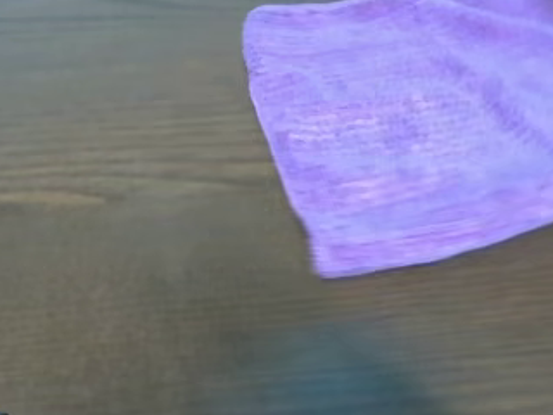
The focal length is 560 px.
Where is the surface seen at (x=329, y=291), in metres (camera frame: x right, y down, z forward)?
(0.025, 0.040, 0.265)

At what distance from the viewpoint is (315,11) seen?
44.8 cm

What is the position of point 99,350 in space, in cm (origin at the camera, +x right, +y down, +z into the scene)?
(-7.8, 6.3, 24.2)

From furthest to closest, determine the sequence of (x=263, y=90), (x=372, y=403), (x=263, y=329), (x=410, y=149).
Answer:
(x=263, y=90)
(x=410, y=149)
(x=263, y=329)
(x=372, y=403)

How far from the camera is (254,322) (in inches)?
9.96

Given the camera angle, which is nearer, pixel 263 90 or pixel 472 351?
pixel 472 351

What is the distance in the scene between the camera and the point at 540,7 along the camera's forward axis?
1.475 feet

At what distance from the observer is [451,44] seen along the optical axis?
0.424 m

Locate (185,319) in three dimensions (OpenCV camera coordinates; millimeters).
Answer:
(-41, 51, 253)

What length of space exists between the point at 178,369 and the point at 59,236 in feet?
0.343

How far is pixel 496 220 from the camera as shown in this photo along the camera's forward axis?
0.982 ft

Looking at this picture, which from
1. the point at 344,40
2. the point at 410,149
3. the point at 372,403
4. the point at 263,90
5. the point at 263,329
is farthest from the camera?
the point at 344,40

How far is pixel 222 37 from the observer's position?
43.4 cm

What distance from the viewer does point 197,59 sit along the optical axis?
412 millimetres

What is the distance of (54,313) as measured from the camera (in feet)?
0.838

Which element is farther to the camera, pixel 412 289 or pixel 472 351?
pixel 412 289

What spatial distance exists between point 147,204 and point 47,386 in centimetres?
11.1

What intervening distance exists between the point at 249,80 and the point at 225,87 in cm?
1.7

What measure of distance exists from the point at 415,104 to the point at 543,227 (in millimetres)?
119

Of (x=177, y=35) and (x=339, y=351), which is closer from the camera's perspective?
(x=339, y=351)

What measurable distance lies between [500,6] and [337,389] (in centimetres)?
35.6

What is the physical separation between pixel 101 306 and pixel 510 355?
0.186 metres

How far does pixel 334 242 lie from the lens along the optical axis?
28.5cm
